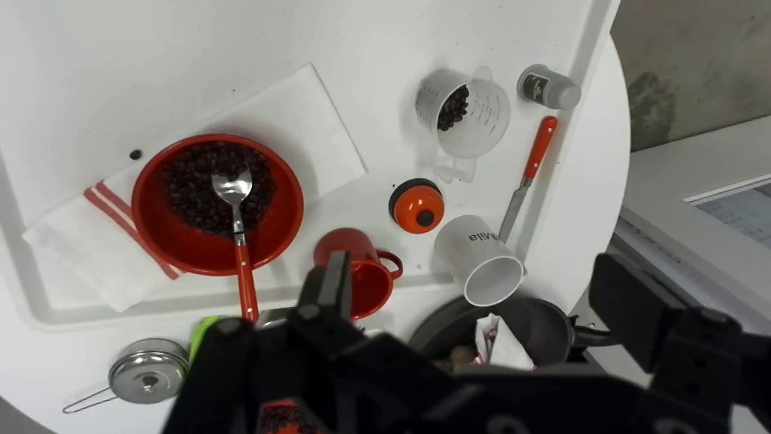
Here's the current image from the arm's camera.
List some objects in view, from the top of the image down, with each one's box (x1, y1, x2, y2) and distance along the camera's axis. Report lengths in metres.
1. white tray: [0, 0, 619, 331], 0.414 m
2. white cloth napkin: [23, 64, 366, 312], 0.476 m
3. clear plastic measuring cup: [415, 67, 510, 183], 0.522 m
4. knife with red handle: [498, 116, 558, 243], 0.573 m
5. red bowl: [132, 134, 304, 276], 0.471 m
6. spoon with red handle: [211, 170, 258, 323], 0.473 m
7. white mug: [434, 215, 527, 307], 0.606 m
8. red mug: [314, 228, 403, 319], 0.567 m
9. black frying pan: [409, 297, 618, 366], 0.753 m
10. white cloth napkin: [473, 313, 535, 370], 0.675 m
11. small metal pot: [63, 338, 189, 414], 0.554 m

